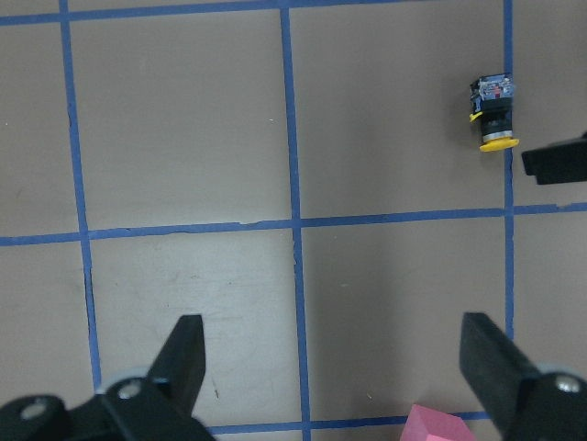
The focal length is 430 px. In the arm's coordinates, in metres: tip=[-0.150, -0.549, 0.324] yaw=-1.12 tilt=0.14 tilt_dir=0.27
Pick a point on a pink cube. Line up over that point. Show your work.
Pink cube: pixel (428, 424)
Going straight down, the gripper lands at: (310, 234)
Gap right in the picture: about 0.124 m
Gap up in the picture: about -0.203 m
Picture right, in the arm's axes = (cos(yaw), sin(yaw)) = (cos(-1.12), sin(-1.12)) = (0.436, -0.900)
Picture up, in the arm's axes = (-sin(yaw), cos(yaw)) = (0.900, 0.436)
Move = gap right * picture right + gap up * picture up = 0.124 * (0.436, -0.900) + (-0.203) * (0.900, 0.436) = (-0.129, -0.200) m
Target = tip + move = (-0.150, -0.549) + (-0.129, -0.200) = (-0.279, -0.749) m
Length of the move = sqrt((-0.129)^2 + (-0.200)^2) = 0.238 m
Lined up already (within 0.02 m)? 0.238 >= 0.02, so no
